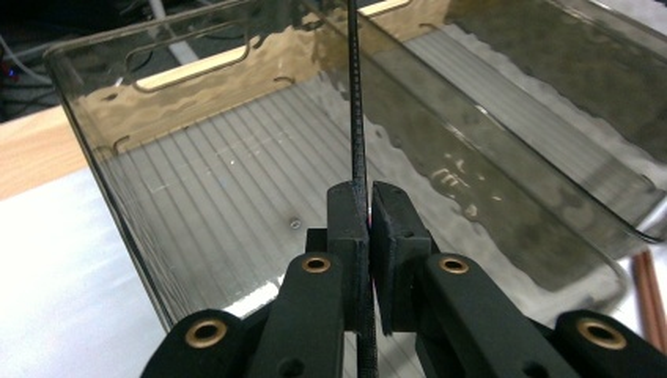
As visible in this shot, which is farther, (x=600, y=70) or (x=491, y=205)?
(x=600, y=70)

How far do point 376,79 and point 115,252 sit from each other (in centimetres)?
18.6

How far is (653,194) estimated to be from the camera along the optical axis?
25.9 cm

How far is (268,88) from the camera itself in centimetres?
28.2

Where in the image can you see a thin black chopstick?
[357,118]

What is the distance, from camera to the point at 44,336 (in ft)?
0.574

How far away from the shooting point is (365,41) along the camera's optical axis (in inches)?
9.06

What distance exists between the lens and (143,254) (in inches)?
5.08

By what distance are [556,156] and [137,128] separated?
1.055 feet

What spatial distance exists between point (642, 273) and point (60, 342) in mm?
344

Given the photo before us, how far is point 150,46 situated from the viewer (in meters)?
0.212

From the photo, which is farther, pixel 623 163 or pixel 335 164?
pixel 623 163

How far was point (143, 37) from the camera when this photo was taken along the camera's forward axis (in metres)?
0.205

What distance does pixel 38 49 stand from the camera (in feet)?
3.896

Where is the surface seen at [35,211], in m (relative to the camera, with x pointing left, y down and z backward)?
(0.185, 0.014, -0.210)

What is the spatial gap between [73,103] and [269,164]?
0.379 ft

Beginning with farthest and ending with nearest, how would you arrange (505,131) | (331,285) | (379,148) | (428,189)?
1. (379,148)
2. (428,189)
3. (505,131)
4. (331,285)

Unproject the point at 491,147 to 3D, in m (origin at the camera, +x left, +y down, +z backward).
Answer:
(-0.087, -0.023, -0.188)
